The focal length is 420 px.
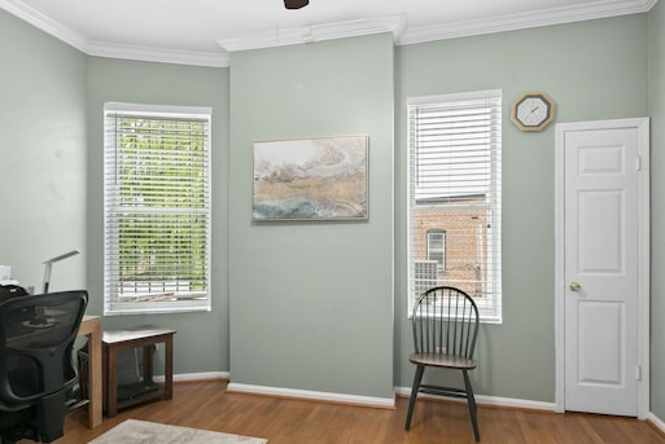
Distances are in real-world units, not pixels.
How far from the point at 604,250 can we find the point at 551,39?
1653mm

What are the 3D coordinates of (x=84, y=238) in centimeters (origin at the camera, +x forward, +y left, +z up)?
(374, 222, -15)

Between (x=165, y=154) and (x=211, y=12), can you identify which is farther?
(x=165, y=154)

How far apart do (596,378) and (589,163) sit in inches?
62.8

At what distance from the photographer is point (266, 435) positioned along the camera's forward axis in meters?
2.81

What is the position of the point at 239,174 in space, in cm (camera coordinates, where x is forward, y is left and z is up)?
(369, 82, 42)

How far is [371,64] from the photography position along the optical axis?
342 centimetres

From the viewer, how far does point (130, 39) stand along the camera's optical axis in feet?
12.1

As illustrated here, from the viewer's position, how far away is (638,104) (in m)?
3.14

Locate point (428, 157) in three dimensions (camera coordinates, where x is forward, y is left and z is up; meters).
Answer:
(3.55, -0.80, 0.54)

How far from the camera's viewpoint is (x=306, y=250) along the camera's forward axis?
352 cm

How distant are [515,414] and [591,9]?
10.1ft

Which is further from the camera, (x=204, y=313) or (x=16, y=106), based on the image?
(x=204, y=313)

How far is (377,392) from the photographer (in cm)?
332

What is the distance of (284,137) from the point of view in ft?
11.8

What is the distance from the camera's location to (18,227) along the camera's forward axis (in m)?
3.10

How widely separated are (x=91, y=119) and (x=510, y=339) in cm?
404

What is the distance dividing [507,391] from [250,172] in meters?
2.74

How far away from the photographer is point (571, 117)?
3245mm

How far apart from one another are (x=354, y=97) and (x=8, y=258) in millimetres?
2859
